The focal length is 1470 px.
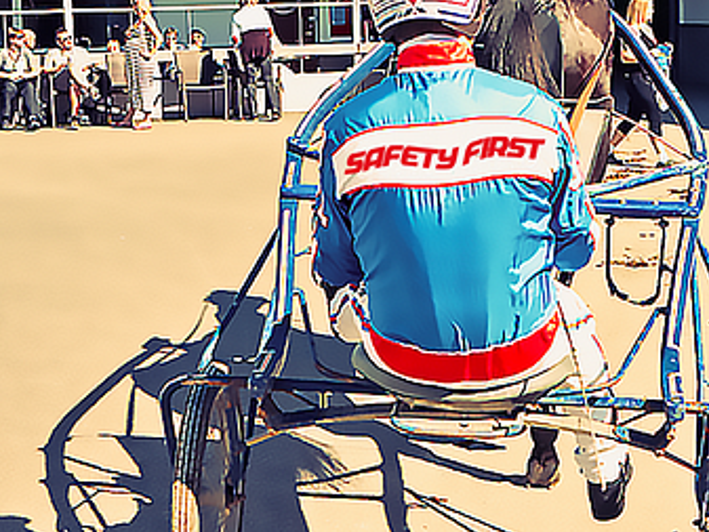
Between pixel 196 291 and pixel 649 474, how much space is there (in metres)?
3.47

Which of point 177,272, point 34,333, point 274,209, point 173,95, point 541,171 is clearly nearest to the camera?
point 541,171

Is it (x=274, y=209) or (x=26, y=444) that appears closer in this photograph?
(x=26, y=444)

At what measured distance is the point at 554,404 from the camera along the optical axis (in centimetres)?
336

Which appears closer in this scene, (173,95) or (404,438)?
(404,438)

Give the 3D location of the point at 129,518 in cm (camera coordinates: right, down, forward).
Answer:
(-67, 75, 447)

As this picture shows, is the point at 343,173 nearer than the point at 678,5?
Yes

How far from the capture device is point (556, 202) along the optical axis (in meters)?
3.34

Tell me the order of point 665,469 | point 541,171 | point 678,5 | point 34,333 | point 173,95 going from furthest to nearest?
point 678,5 > point 173,95 > point 34,333 > point 665,469 > point 541,171

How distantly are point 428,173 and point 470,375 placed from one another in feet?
1.64

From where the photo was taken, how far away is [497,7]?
19.9 ft

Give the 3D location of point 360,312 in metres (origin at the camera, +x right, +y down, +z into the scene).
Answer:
(0.02, 0.11, 3.64)

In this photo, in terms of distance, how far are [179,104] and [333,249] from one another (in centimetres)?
1573

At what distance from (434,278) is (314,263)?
1.34 ft

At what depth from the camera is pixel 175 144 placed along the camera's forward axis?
15.5 metres

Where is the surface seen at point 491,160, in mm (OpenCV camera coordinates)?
(300, -231, 3214)

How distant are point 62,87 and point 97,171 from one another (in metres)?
5.59

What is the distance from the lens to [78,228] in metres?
9.79

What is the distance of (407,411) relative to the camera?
3408 millimetres

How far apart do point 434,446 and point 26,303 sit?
3.09m

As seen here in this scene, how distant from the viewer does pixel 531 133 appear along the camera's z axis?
10.6 feet

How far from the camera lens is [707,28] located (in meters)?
23.1

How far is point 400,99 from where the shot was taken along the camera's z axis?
3281 millimetres
